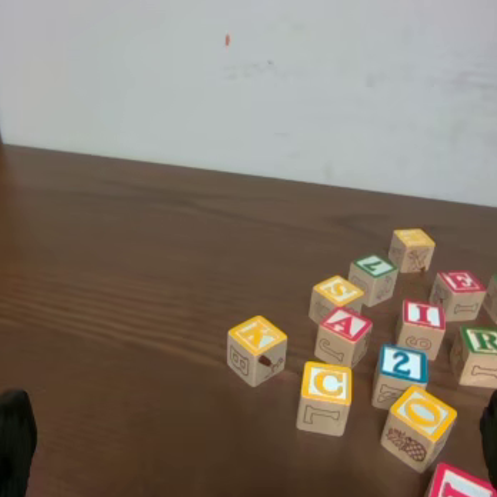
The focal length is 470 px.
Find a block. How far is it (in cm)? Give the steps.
Pixel: (326, 400)
Edge pixels: (319, 432), (330, 364)
Size in the image = sqrt((330 - 319)**2 + (432 - 364)**2) = 69 px
Actual size ~ 4.1 cm
Depth = focal length * actual size / size in the image = 470 * 4.1 / 69 = 27.9 cm
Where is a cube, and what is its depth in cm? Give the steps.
Pixel: (256, 339)
Edge pixels: (233, 327), (278, 371)
Size in the image = sqrt((278 - 233)**2 + (371 - 327)**2) = 63 px
Actual size ~ 4.3 cm
Depth = focal length * actual size / size in the image = 470 * 4.3 / 63 = 32.1 cm
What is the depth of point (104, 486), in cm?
24.9
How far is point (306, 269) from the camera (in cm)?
44.0
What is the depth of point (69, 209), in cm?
52.1
